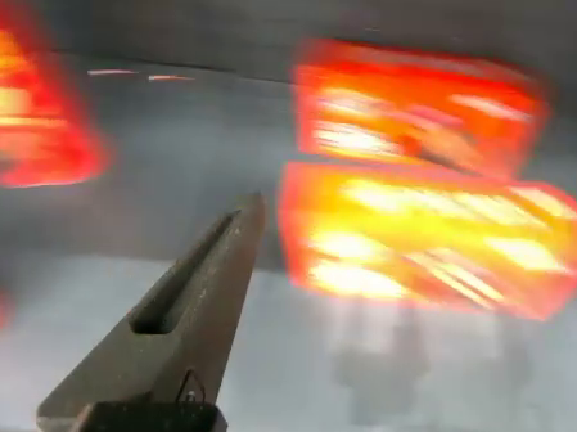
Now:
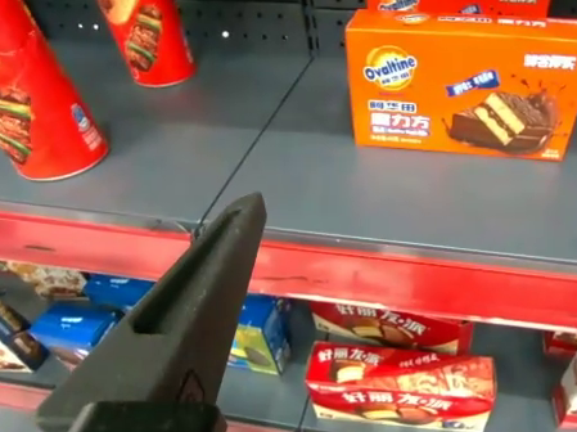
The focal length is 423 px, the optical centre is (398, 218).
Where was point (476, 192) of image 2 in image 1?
[439, 360]
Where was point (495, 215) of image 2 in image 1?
[460, 394]
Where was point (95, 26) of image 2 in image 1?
out of view
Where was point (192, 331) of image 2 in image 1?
on the gripper
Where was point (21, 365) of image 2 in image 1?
out of view
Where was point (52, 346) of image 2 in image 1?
out of view
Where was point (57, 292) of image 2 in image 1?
out of view
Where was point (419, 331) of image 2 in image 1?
hidden
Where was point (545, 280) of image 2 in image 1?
out of view
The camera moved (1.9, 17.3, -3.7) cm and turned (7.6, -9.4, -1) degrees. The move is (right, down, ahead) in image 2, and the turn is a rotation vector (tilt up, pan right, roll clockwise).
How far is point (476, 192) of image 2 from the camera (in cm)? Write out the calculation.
Match in image 1: (439, 360)
Lens distortion: small
With the camera's turn undone = (439, 360) rotated by (-7.6, 9.4, 1) degrees = (512, 433)
Disparity in y = 433 - 192 = 241 px
Pixels from centre = 433 - 218 = 215 px
Depth = (focal length · move down - pixels from centre · move ahead) / disparity = (423 · 17.3 - 215 · (-3.7)) / 241 = (7317.9 - (-795.5)) / 241 = 8113.4 / 241 = 33.7 cm
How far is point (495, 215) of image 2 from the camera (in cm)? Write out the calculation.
Match in image 1: (460, 394)
Lens distortion: small
With the camera's turn undone = (460, 394) rotated by (-7.6, 9.4, 1) degrees = (536, 475)
Disparity in y = 475 - 215 = 260 px
Pixels from centre = 475 - 218 = 257 px
Depth = (focal length · move down - pixels from centre · move ahead) / disparity = (423 · 17.3 - 257 · (-3.7)) / 260 = (7317.9 - (-950.9)) / 260 = 8268.8 / 260 = 31.8 cm
